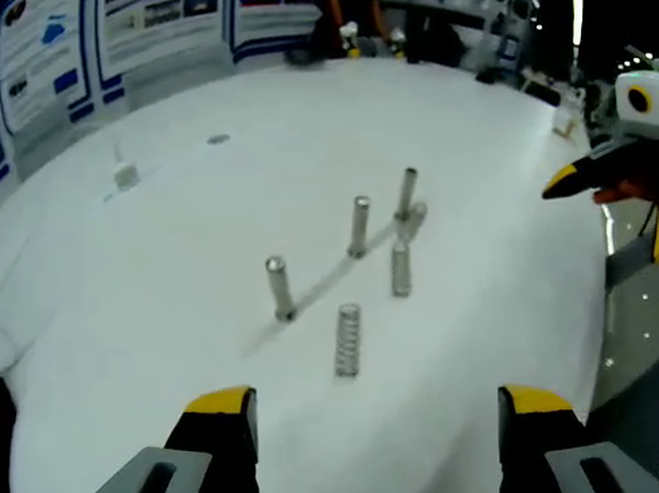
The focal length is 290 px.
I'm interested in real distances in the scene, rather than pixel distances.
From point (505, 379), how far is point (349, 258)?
16.3 centimetres

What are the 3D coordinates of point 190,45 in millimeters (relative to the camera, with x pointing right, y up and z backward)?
(-1050, 1413, -1474)

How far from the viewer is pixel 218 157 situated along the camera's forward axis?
15.37 inches

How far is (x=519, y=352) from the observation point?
0.176 metres

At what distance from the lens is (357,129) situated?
0.463 meters

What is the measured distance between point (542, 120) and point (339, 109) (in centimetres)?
76.9

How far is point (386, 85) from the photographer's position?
2.486ft

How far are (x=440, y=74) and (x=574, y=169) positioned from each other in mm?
1177

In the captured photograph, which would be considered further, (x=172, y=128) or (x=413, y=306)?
(x=172, y=128)

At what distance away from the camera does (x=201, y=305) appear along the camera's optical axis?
21.3 centimetres

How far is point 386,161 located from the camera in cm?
38.0

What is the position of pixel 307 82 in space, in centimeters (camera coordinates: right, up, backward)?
(-8.1, 48.3, -74.7)

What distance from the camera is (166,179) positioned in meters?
0.354

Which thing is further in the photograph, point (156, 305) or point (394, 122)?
point (394, 122)

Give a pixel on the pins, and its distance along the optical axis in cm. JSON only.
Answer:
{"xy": [359, 225], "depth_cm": 22.5}

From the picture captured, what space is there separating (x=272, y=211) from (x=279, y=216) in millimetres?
12

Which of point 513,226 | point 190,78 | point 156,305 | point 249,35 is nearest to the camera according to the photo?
point 156,305

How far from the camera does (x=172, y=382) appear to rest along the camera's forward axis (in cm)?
16.5
